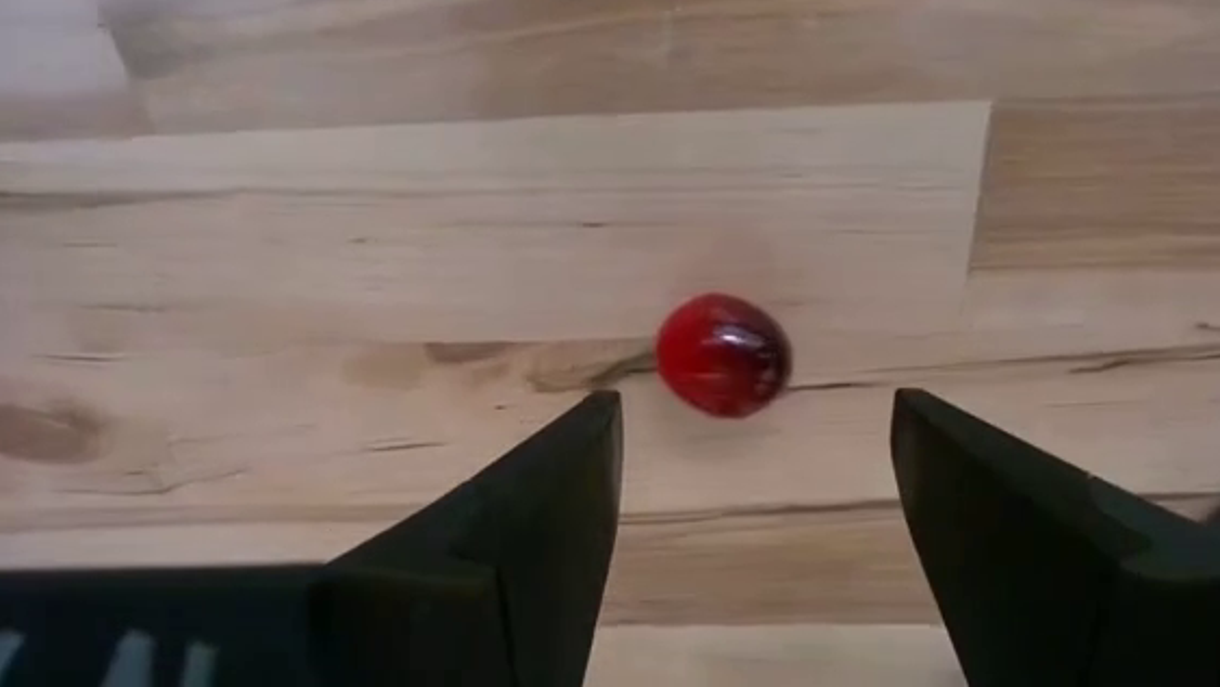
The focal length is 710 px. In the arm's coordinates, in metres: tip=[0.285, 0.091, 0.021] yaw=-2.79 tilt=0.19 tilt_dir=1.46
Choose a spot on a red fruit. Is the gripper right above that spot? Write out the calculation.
Red fruit: at (722, 354)
Going straight down, the gripper lands at: (768, 362)
Error right in the image ≈ -0.008 m
Error up in the image ≈ 0.002 m
Image right, in the arm's axes = (cos(yaw), sin(yaw)) = (cos(-2.79), sin(-2.79)) = (-0.939, -0.344)
Image up, in the arm's axes = (-sin(yaw), cos(yaw)) = (0.344, -0.939)
Move = error right * image right + error up * image up = -0.008 * (-0.939, -0.344) + 0.002 * (0.344, -0.939) = (0.008, 0.001) m
Goal = tip + move = (0.285, 0.091) + (0.008, 0.001) = (0.293, 0.092) m
Length of the move = sqrt(0.008^2 + 0.001^2) = 0.008 m
Lined up (within 0.02 m)? 0.008 < 0.02, so yes
